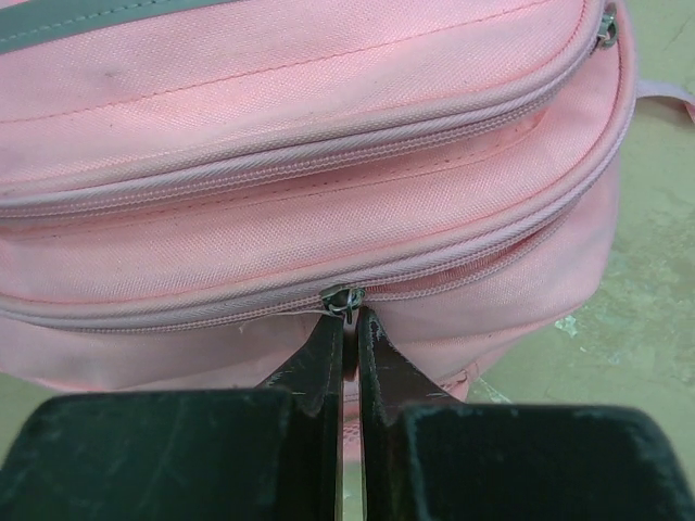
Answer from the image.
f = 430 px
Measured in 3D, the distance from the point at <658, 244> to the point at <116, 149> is 32 cm.
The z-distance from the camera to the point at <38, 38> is 11 cm.
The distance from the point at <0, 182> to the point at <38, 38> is 4 cm.
